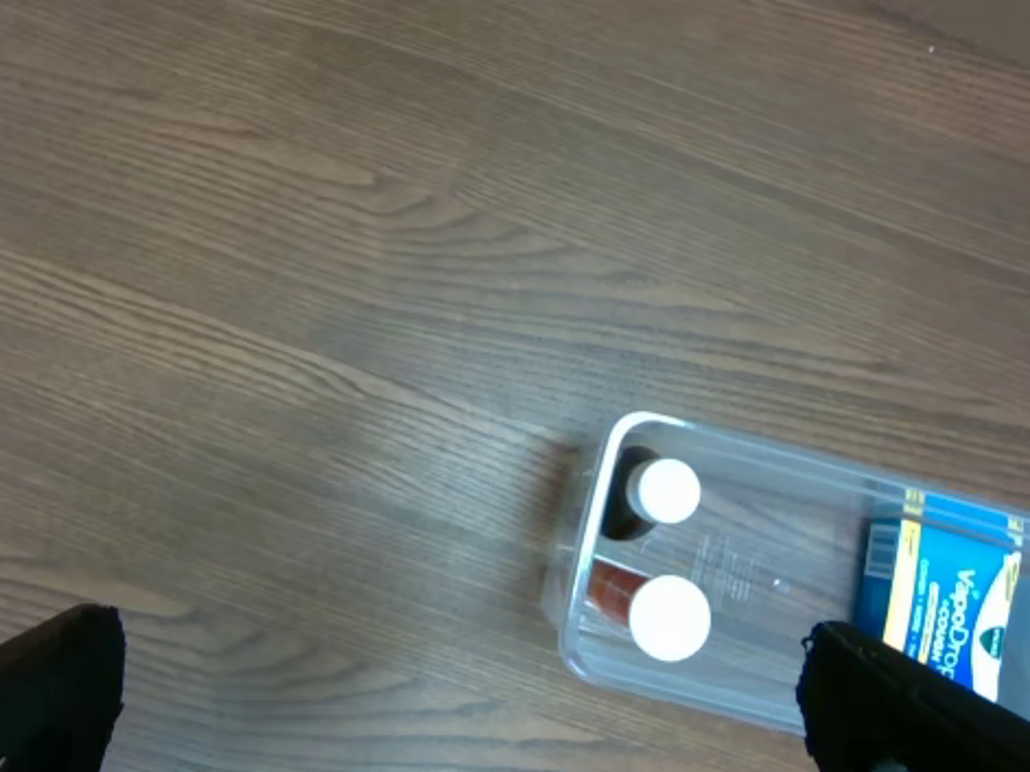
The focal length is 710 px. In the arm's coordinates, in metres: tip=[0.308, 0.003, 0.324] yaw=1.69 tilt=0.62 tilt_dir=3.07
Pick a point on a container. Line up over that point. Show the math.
Container: at (766, 547)
Spot straight below the gripper: (383, 535)
Error right in the picture ≈ 0.240 m
Error up in the picture ≈ -0.009 m
Picture right, in the arm's axes = (cos(yaw), sin(yaw)) = (cos(1.69), sin(1.69)) = (-0.119, 0.993)
Picture up, in the arm's axes = (-sin(yaw), cos(yaw)) = (-0.993, -0.119)
Move = error right * picture right + error up * picture up = 0.240 * (-0.119, 0.993) + (-0.009) * (-0.993, -0.119) = (-0.020, 0.239) m
New position = tip + move = (0.308, 0.003) + (-0.020, 0.239) = (0.288, 0.242) m
Length of the move = sqrt((-0.020)^2 + 0.239^2) = 0.240 m
Already lined up (within 0.02 m)? 0.240 >= 0.02, so no
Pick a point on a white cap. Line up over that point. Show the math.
White cap: at (668, 615)
Spot straight below the gripper: (383, 535)
Error right in the picture ≈ 0.114 m
Error up in the picture ≈ -0.027 m
Picture right, in the arm's axes = (cos(yaw), sin(yaw)) = (cos(1.69), sin(1.69)) = (-0.119, 0.993)
Picture up, in the arm's axes = (-sin(yaw), cos(yaw)) = (-0.993, -0.119)
Move = error right * picture right + error up * picture up = 0.114 * (-0.119, 0.993) + (-0.027) * (-0.993, -0.119) = (0.013, 0.116) m
New position = tip + move = (0.308, 0.003) + (0.013, 0.116) = (0.321, 0.119) m
Length of the move = sqrt(0.013^2 + 0.116^2) = 0.117 m
Already lined up (within 0.02 m)? 0.117 >= 0.02, so no
